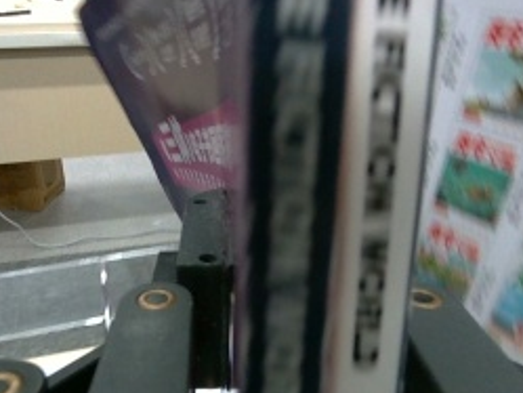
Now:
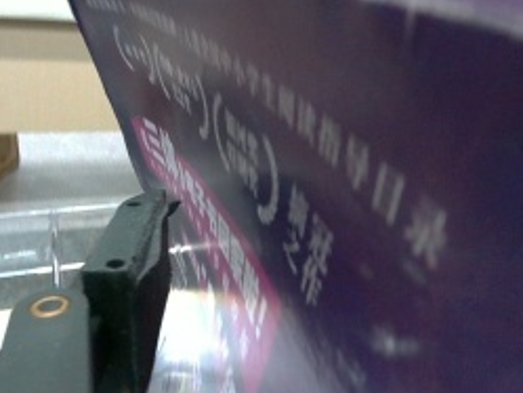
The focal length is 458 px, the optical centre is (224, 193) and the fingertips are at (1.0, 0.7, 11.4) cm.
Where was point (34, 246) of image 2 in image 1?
[83, 294]
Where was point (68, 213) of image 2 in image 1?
[112, 260]
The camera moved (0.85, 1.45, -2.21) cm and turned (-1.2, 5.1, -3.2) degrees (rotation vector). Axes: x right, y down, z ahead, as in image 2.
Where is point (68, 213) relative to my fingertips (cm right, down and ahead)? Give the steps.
In image 1: (112, 260)
Lens distortion: small
Corrected for the turn = (112, 260) rotated by (1.2, -5.1, 3.2) degrees = (65, 244)
Shift in y = 244 - 213 = 31 px
Pixels from centre = 244 - 193 = 51 px
Depth = (focal length * move down - pixels from centre * move ahead) / shift = (458 * 1.45 - 51 * (-2.21)) / 31 = (664.1 - (-112.71)) / 31 = 776.81 / 31 = 25.1 cm
Right of the camera = (x - centre x) * depth / focal length = (68 - 224) * 25.1 / 458 = -8.5 cm
Down from the camera = (y - centre y) * depth / focal length = (213 - 193) * 25.1 / 458 = 1.1 cm
Offset = (right, down, depth) - fingertips = (-8.5, 1.1, 25.1) - (1.0, 0.7, 11.4) = (-9.5, 0.4, 13.7) cm
Would closing now pinch that exact spot? no
